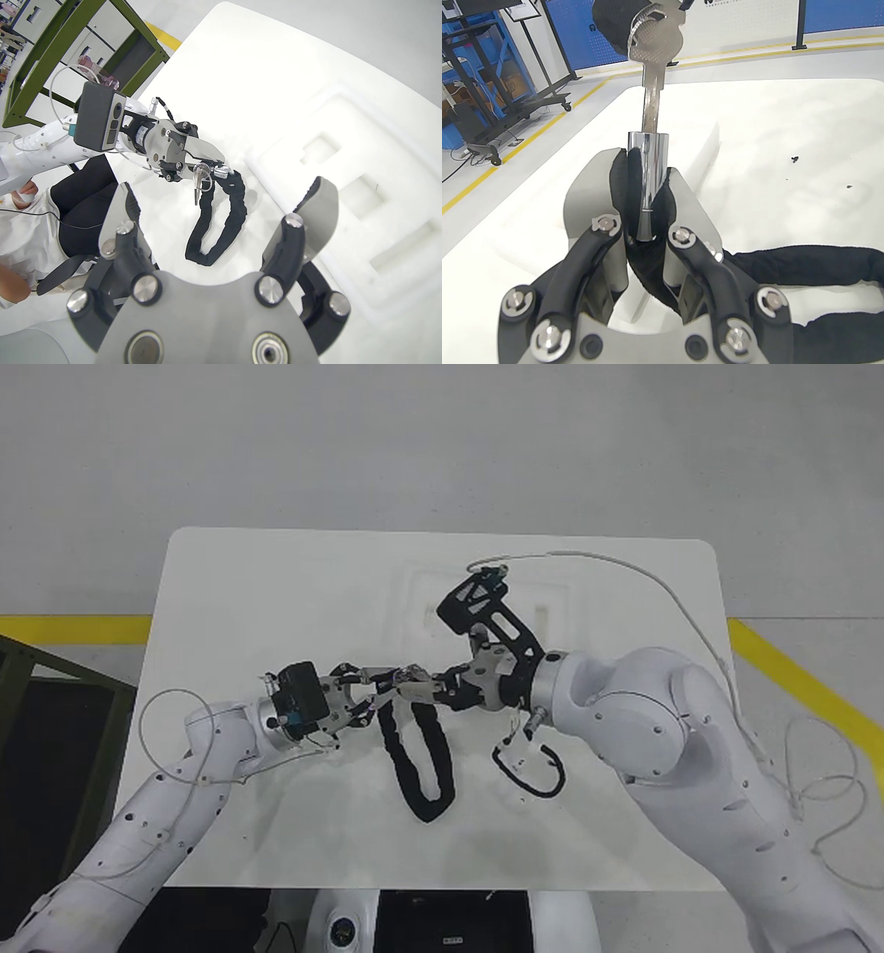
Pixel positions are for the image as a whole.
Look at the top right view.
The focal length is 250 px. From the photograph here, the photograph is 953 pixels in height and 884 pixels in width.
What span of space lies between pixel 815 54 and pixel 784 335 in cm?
300.6

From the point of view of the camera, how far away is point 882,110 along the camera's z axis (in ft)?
1.34

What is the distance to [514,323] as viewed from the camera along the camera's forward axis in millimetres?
64

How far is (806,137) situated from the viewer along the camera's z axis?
0.39m

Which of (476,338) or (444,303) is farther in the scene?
(444,303)

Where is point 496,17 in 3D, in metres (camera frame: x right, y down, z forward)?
(-1.750, -1.743, 2.337)

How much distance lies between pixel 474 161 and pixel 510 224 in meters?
2.28

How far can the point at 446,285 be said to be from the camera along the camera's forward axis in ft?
0.87

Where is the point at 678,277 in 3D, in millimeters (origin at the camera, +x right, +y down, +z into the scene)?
(5, 35, 89)

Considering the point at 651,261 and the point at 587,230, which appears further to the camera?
the point at 651,261

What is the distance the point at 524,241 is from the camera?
248mm

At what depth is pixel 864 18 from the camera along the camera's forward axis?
7.297ft

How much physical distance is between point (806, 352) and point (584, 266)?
6.91 inches

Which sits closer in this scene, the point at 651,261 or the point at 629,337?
the point at 629,337

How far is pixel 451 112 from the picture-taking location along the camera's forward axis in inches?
73.19

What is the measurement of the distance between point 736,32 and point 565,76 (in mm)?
2375

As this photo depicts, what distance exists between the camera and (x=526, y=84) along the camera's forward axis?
2889mm
